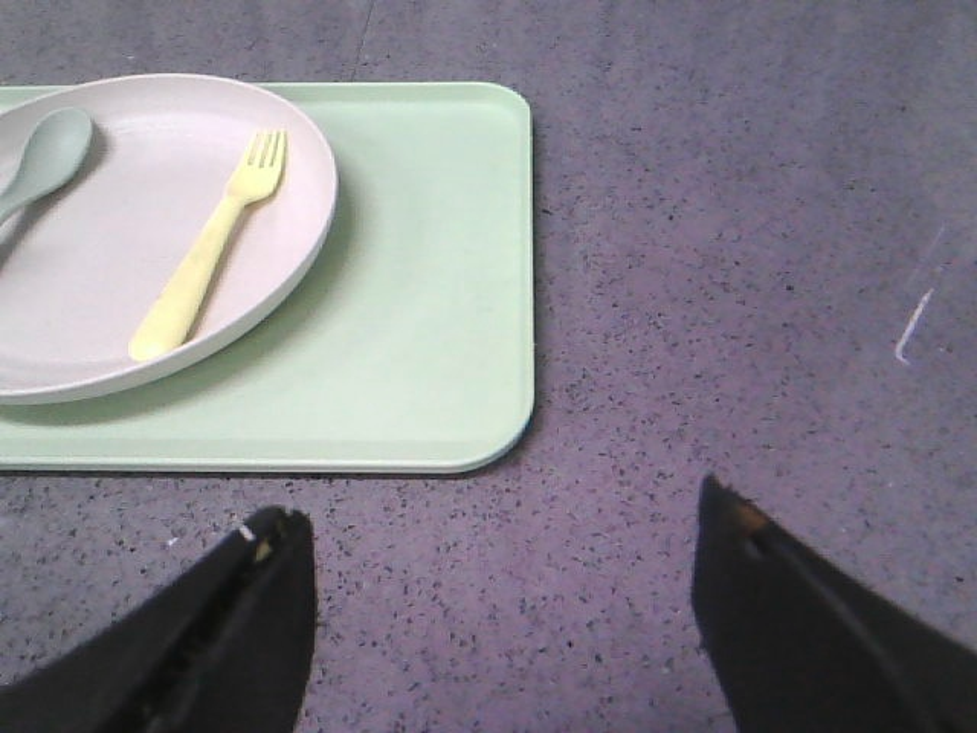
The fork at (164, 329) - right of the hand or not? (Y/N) N
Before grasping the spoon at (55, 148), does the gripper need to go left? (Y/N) Y
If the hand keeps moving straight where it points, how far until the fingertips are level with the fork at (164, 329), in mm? Around 216 millimetres forward.
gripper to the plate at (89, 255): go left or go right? The answer is left.
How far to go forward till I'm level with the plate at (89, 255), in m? About 0.267 metres, forward only.
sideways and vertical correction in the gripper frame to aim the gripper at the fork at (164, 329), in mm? The gripper should go 145 millimetres left and 38 millimetres down.
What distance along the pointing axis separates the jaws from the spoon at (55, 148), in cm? Roughly 32.3 centimetres.
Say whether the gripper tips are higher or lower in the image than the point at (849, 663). The gripper tips are higher in the image.
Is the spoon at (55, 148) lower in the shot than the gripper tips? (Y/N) N.
